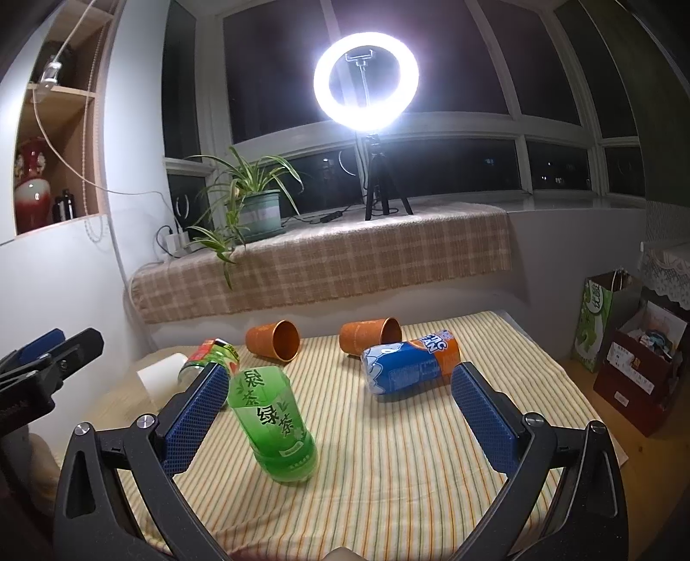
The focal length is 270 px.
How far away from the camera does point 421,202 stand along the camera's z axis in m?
1.188

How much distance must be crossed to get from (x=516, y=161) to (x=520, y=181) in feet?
0.377

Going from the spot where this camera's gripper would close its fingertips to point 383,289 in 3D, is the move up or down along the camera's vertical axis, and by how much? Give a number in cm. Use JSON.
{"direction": "up", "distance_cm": 3.1}

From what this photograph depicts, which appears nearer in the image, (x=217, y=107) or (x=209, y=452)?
(x=209, y=452)

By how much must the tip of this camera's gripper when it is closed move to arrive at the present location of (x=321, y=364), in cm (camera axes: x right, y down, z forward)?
(-3.3, 9.4, 30.6)

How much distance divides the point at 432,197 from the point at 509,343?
1.026m

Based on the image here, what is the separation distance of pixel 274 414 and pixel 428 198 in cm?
125.8

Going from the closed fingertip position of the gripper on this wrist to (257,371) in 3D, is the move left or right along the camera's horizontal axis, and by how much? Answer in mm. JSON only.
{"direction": "left", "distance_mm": 81}

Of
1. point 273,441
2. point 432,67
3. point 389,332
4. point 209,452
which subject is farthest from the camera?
point 432,67

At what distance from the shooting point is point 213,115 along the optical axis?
105.0 centimetres

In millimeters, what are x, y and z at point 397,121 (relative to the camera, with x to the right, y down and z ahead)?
(280, -797, 1086)

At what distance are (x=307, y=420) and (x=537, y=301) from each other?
59.5cm

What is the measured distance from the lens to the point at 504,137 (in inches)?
41.36

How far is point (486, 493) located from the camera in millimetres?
162

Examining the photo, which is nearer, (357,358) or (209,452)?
(209,452)

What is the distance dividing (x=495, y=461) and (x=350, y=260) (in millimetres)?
464

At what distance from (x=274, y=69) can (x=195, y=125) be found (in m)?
0.504

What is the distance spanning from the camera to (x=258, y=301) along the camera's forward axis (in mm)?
553

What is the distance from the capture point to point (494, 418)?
0.229 ft

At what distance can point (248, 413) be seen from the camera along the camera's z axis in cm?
18.8

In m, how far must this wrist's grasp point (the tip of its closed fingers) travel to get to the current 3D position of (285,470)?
0.172

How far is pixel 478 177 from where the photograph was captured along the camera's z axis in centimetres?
116.9

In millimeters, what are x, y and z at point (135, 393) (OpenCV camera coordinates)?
(-407, 213, 381)

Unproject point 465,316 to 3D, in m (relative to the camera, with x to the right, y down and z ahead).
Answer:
(0.254, 0.060, 0.491)

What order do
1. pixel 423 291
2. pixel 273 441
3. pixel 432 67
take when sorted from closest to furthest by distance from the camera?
1. pixel 273 441
2. pixel 423 291
3. pixel 432 67

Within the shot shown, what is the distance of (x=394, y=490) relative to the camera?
197mm
